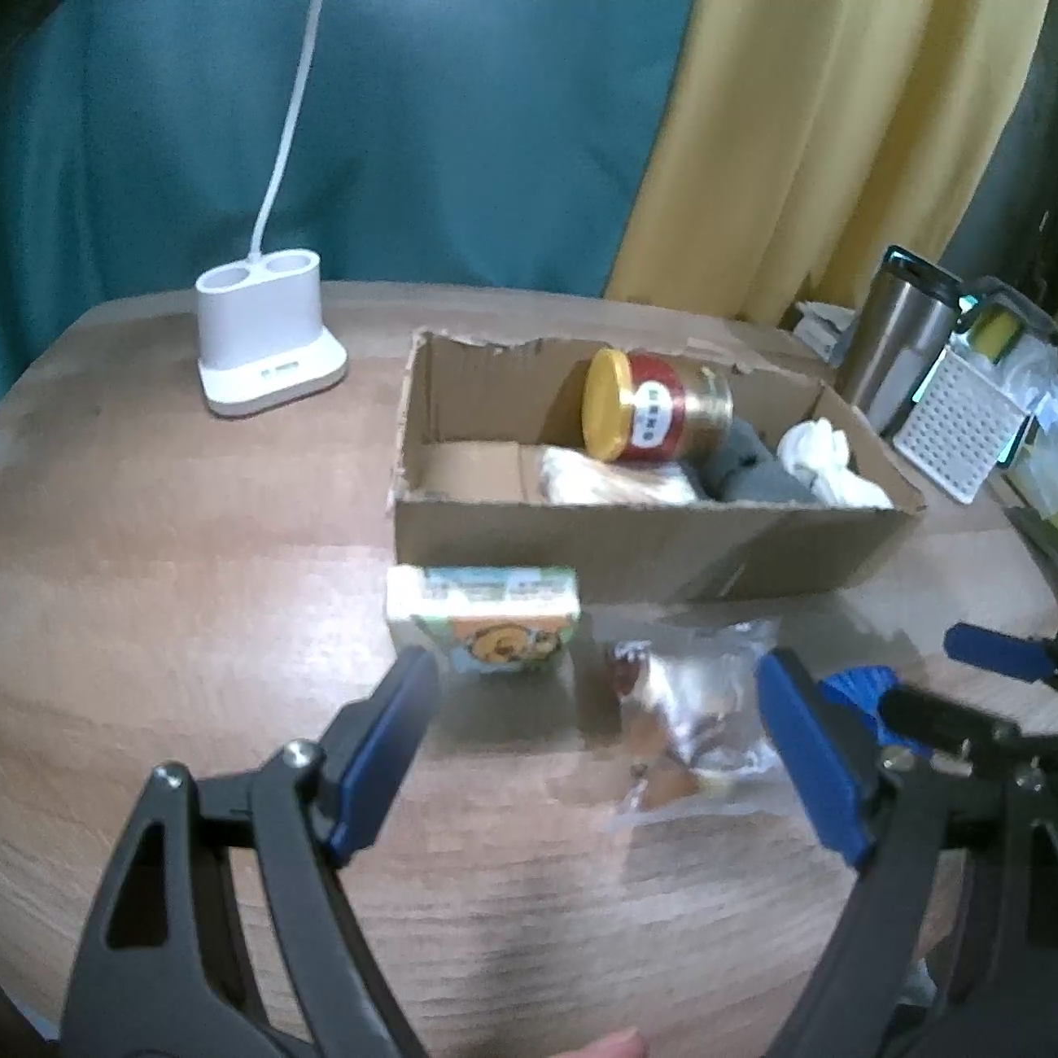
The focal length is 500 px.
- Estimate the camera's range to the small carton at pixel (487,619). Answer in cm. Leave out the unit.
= 15.3
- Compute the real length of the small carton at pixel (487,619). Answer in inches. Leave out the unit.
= 2.4
